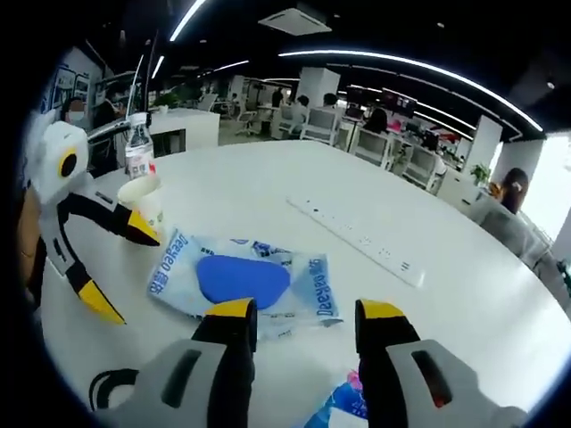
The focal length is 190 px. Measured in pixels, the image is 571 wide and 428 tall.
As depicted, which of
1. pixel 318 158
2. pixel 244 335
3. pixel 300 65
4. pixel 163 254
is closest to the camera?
pixel 244 335

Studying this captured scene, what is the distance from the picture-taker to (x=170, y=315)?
0.146 meters

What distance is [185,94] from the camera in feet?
11.320

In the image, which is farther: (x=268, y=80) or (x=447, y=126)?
(x=268, y=80)

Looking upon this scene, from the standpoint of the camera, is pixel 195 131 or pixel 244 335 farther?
pixel 195 131

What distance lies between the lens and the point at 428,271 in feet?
0.905

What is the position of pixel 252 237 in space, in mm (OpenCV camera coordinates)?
(-73, 31, 276)

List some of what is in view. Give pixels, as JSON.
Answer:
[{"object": "air vent", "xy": [293, 19]}]

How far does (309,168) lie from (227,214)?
1.111 ft

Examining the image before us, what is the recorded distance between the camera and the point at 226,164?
19.68 inches

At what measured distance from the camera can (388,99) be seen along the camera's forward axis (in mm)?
2791

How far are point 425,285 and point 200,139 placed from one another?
2023mm

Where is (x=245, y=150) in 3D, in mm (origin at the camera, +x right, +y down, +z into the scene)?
(-206, -248, 646)

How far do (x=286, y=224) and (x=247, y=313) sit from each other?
239 mm

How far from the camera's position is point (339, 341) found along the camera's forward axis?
16.6 cm

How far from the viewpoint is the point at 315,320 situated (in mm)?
158

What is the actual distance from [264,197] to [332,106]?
2804 millimetres

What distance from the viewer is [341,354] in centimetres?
15.2
